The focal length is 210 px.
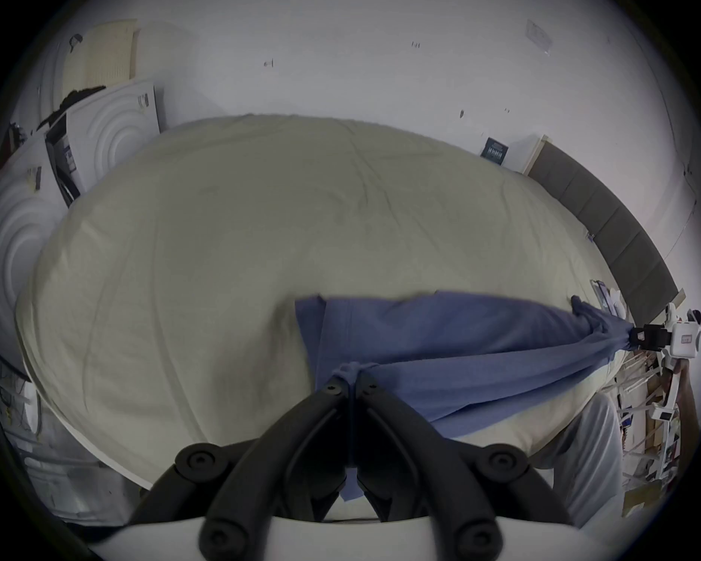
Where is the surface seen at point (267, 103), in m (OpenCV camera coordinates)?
(-0.408, -0.872, 0.748)

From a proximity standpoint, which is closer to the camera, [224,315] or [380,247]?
[224,315]

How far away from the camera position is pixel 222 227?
23.9 centimetres

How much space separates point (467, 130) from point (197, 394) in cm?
141.8

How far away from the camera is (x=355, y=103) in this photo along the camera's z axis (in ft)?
2.595

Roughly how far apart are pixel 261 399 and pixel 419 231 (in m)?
0.284

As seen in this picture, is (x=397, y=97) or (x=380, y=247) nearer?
(x=380, y=247)

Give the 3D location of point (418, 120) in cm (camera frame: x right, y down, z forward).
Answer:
(35.2, -82.6, 85.7)

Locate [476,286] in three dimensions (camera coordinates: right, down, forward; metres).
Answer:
(0.168, 0.008, 0.251)

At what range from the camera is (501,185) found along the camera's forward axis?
57.6cm

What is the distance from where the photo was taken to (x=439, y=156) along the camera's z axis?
0.577 meters

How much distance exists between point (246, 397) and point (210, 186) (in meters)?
0.337

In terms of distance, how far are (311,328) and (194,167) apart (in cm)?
44.0

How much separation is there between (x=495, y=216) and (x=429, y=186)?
6.70 inches

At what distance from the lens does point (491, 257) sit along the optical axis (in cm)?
29.8

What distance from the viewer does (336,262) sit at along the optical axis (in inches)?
9.23

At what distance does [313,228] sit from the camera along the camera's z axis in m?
0.262

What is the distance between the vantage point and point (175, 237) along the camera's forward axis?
0.713 feet

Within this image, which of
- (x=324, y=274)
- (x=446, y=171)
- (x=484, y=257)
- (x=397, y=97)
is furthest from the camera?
(x=397, y=97)

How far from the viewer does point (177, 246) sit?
210mm

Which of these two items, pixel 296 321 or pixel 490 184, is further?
pixel 490 184

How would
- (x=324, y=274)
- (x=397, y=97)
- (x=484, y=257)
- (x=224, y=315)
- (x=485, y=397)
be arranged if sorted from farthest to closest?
(x=397, y=97) > (x=484, y=257) > (x=324, y=274) > (x=224, y=315) > (x=485, y=397)

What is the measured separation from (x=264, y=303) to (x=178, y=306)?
96 mm
